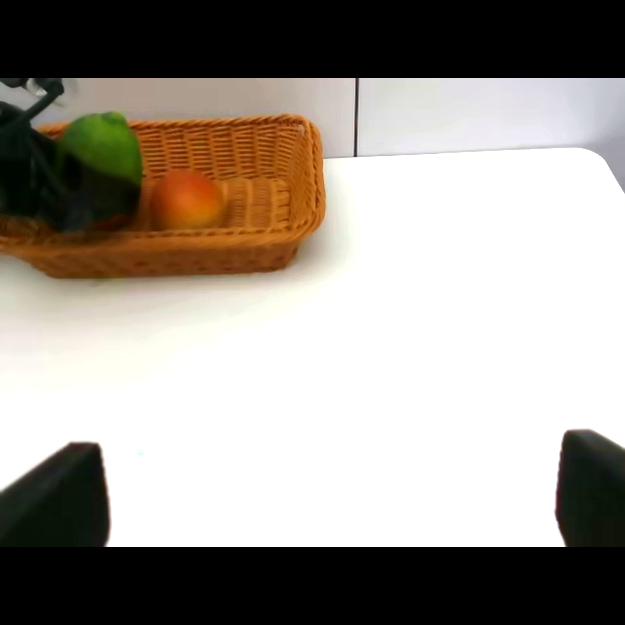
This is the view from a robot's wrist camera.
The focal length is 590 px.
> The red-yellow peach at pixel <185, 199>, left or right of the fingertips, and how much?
0.112 meters left
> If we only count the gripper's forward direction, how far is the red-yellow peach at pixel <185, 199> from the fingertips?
roughly 0.412 meters
